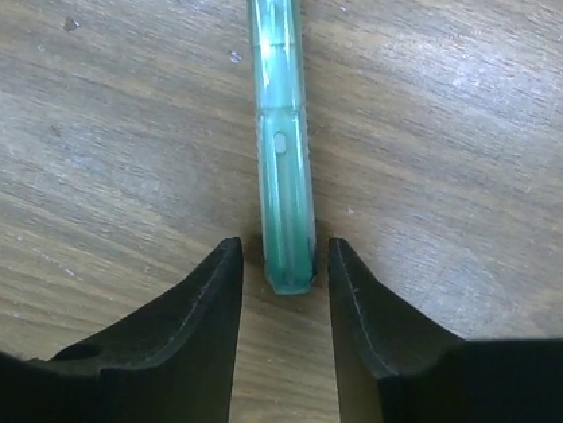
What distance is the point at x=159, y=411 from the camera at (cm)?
About 6.7 cm
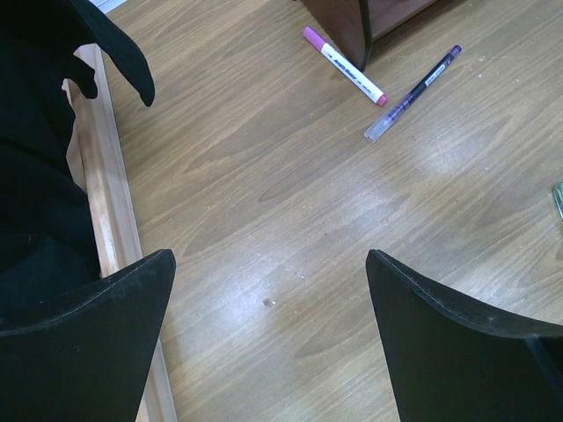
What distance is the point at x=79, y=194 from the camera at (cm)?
About 31.6 cm
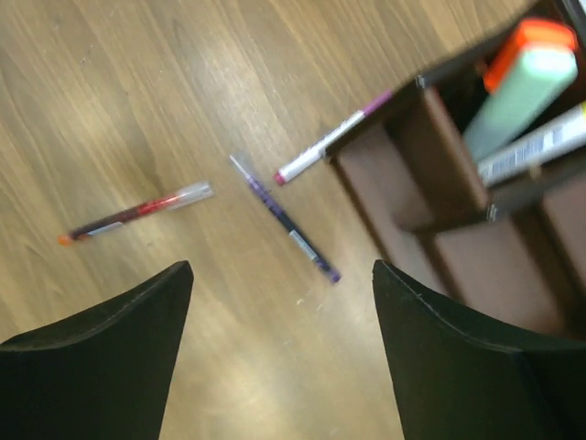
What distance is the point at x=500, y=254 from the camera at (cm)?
About 22.5 cm
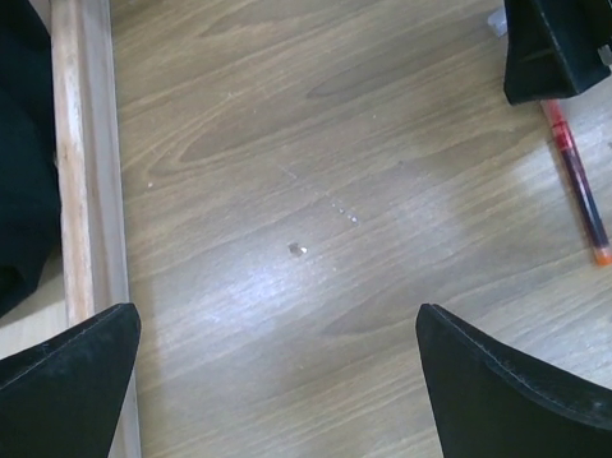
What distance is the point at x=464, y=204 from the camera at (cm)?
About 32.3 cm
